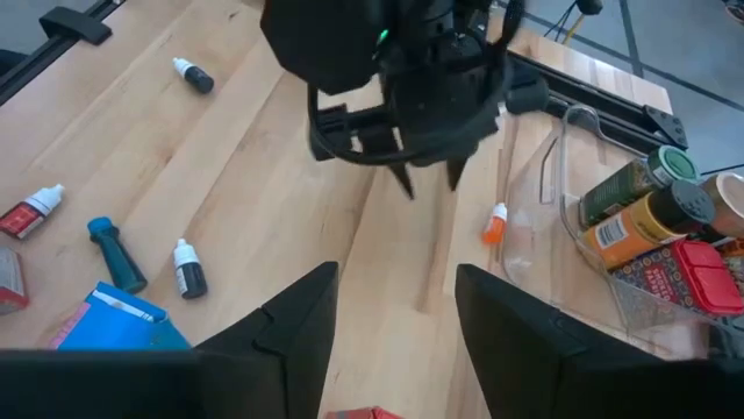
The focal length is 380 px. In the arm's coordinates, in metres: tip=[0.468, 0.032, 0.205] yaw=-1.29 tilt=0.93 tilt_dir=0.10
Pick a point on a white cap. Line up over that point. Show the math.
White cap: at (44, 199)
Going straight down, the gripper lands at: (314, 378)
Error right in the image ≈ -0.220 m
Error up in the image ≈ 0.115 m
Image right, in the arm's axes = (cos(yaw), sin(yaw)) = (cos(-1.29), sin(-1.29)) = (0.277, -0.961)
Image up, in the arm's axes = (-sin(yaw), cos(yaw)) = (0.961, 0.277)
Move = error right × image right + error up × image up = -0.220 × (0.277, -0.961) + 0.115 × (0.961, 0.277) = (0.050, 0.243) m
New position = tip + move = (0.468, 0.032) + (0.050, 0.243) = (0.518, 0.275) m
Length of the move = √(0.050² + 0.243²) = 0.248 m
Lined up before moving (within 0.02 m)? 0.248 ≥ 0.02, so no
